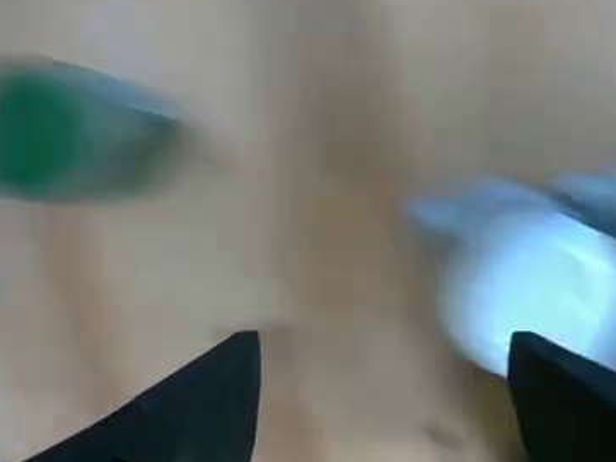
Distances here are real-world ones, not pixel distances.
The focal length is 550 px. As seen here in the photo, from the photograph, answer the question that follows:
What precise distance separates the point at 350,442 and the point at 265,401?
5.2cm

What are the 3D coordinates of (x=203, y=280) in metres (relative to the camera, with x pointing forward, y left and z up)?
(0.297, 0.055, -0.027)

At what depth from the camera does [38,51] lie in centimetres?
28.2

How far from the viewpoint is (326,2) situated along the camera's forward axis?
272 mm

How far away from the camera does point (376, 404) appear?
29.8cm

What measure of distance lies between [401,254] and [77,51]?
0.19 metres

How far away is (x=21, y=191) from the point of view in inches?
7.20

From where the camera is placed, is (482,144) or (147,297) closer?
(482,144)

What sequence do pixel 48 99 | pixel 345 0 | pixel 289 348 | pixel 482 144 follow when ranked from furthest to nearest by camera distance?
pixel 289 348 > pixel 345 0 > pixel 482 144 > pixel 48 99

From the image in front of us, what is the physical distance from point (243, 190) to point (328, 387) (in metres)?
0.12

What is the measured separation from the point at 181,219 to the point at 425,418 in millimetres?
168

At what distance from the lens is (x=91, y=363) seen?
0.31m

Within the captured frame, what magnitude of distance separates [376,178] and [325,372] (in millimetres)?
110

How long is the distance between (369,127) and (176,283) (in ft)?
0.43

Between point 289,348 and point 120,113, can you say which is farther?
point 289,348

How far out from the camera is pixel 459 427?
29.5 centimetres

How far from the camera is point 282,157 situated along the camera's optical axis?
0.934 ft

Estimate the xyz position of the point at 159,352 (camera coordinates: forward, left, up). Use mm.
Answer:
(304, 81, -67)

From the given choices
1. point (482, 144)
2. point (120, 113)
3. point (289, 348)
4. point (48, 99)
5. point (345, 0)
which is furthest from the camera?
point (289, 348)

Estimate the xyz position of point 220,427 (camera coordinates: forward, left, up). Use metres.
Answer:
(0.079, 0.012, -0.028)

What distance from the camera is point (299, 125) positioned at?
11.10 inches

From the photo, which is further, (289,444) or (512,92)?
(289,444)

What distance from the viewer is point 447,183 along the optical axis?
0.23 m
